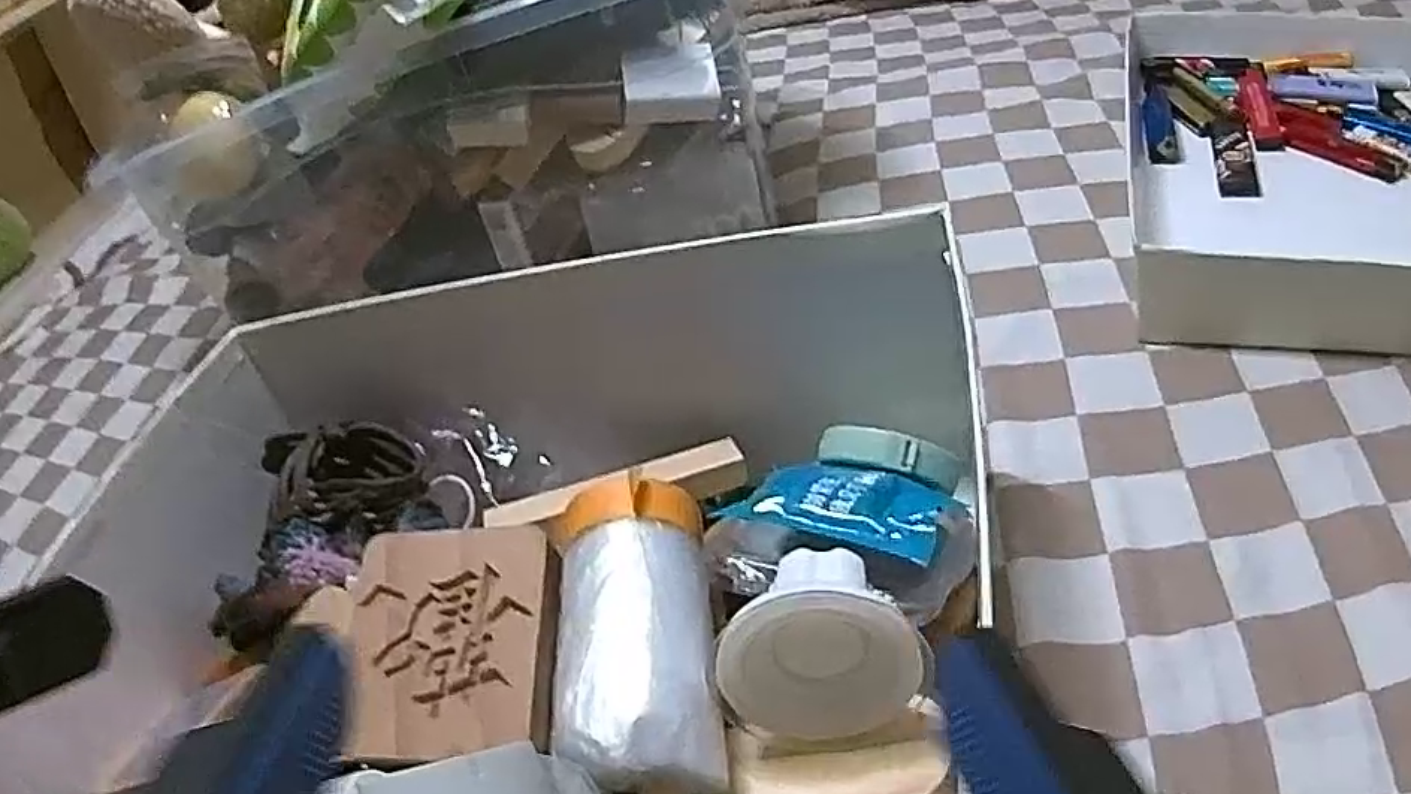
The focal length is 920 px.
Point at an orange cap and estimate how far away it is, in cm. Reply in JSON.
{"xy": [619, 497], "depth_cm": 25.5}
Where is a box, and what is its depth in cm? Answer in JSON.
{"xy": [1332, 260], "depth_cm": 29.6}
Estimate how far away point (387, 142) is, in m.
0.43
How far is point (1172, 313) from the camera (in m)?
0.35
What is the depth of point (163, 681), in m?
0.32
